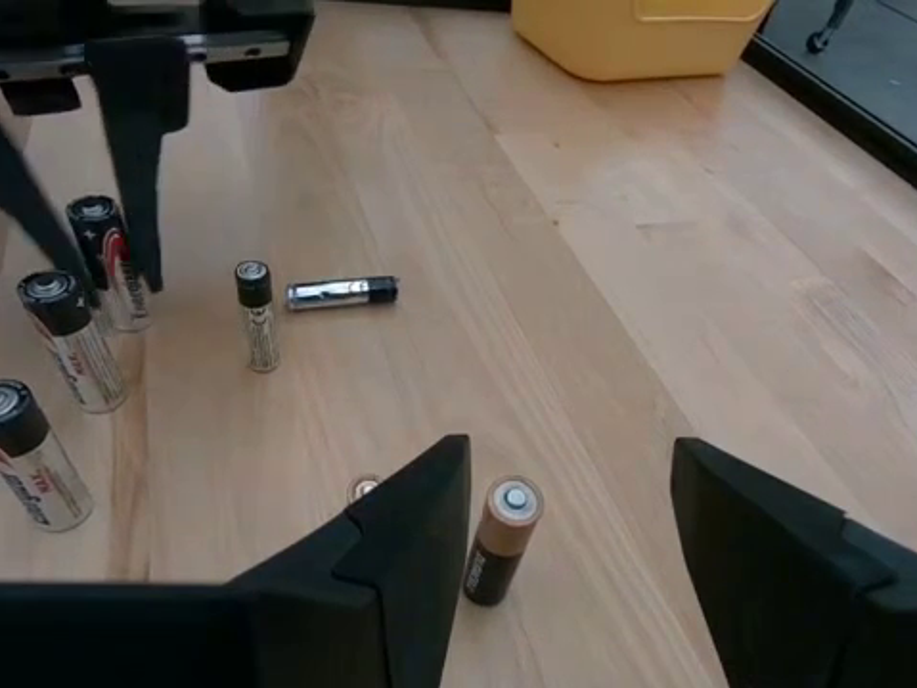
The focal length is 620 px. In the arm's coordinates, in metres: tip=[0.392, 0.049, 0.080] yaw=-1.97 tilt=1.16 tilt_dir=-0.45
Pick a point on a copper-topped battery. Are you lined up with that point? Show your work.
Copper-topped battery: pixel (498, 541)
Spot straight below the gripper: (513, 648)
Error right in the image ≈ -0.008 m
Error up in the image ≈ 0.011 m
Image right, in the arm's axes = (cos(yaw), sin(yaw)) = (cos(-1.97), sin(-1.97)) = (-0.389, -0.921)
Image up, in the arm's axes = (-sin(yaw), cos(yaw)) = (0.921, -0.389)
Move = error right × image right + error up × image up = -0.008 × (-0.389, -0.921) + 0.011 × (0.921, -0.389) = (0.013, 0.003) m
New position = tip + move = (0.392, 0.049) + (0.013, 0.003) = (0.405, 0.052) m
Length of the move = √(0.013² + 0.003²) = 0.013 m
Lined up (within 0.02 m)? 0.013 < 0.02, so yes
